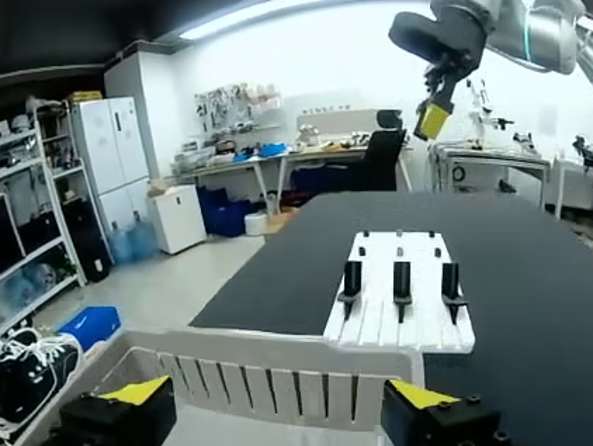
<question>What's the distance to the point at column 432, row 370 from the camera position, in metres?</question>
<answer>It's about 0.225 metres away.</answer>
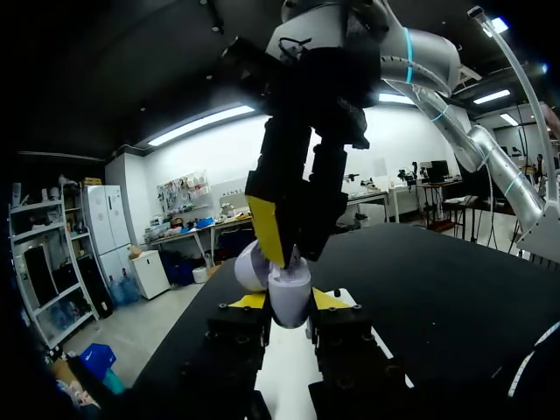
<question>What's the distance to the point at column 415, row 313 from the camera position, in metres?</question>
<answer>It's about 0.192 metres away.</answer>
